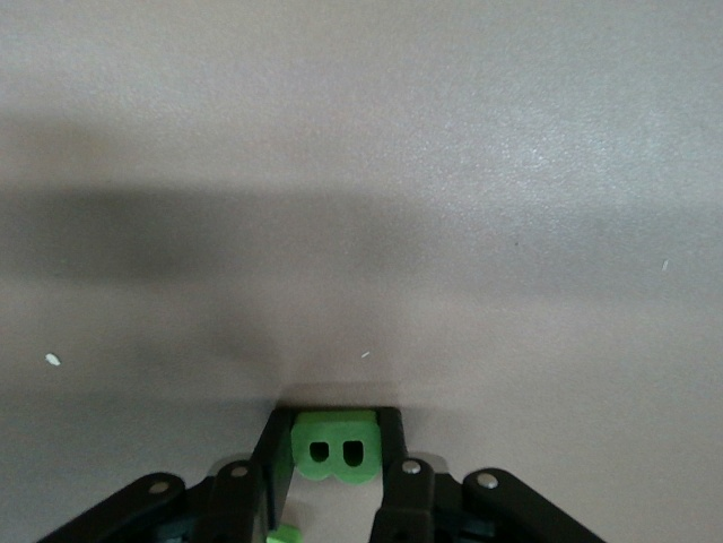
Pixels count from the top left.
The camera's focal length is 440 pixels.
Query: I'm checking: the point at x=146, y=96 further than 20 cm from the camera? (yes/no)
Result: no
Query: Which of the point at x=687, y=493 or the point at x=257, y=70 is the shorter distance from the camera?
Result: The point at x=257, y=70, by the look of it.
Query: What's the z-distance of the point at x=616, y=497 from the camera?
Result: Roughly 16.3 cm.
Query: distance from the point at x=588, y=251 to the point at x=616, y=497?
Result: Roughly 9.5 cm.
